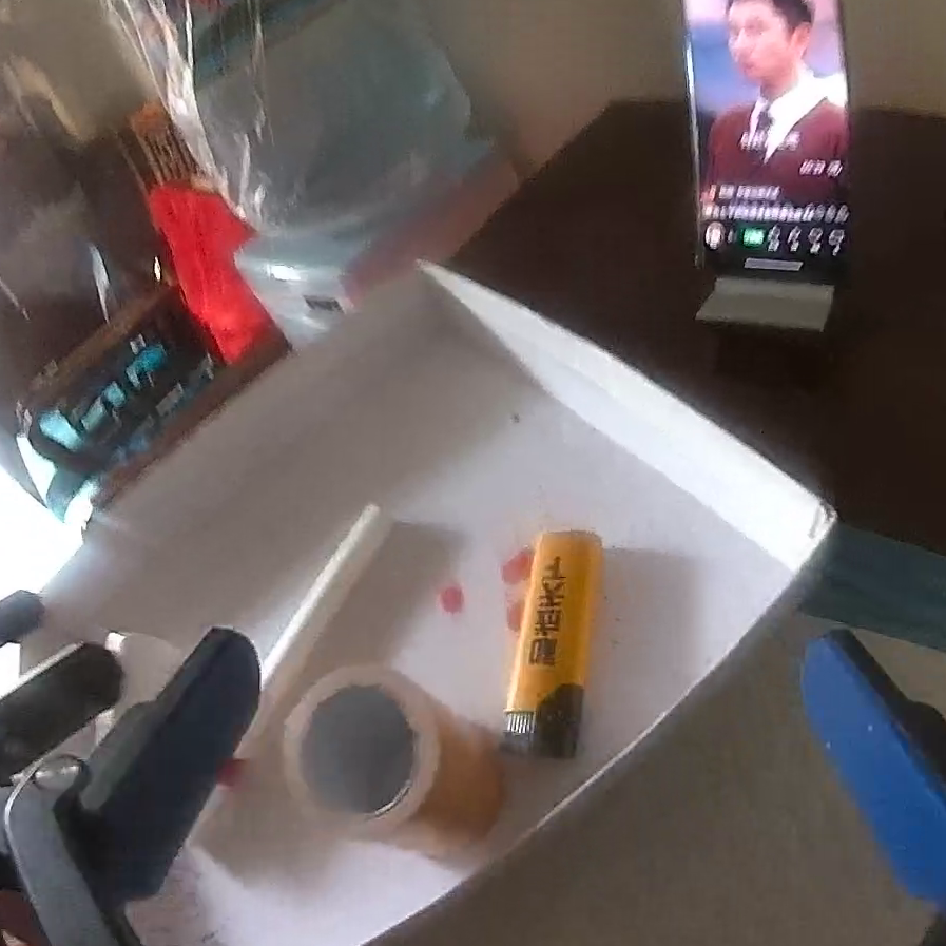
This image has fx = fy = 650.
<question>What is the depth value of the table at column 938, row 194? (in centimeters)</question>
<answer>The depth is 30.0 centimeters.</answer>
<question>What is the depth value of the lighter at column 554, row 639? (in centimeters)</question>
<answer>The depth is 19.9 centimeters.</answer>
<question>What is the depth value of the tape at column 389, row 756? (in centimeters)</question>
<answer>The depth is 15.6 centimeters.</answer>
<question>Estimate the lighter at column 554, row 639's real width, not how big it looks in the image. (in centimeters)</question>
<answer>I'd say 2.4 centimeters.</answer>
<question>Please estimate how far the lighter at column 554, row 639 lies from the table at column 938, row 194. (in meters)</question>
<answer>0.320 meters or so.</answer>
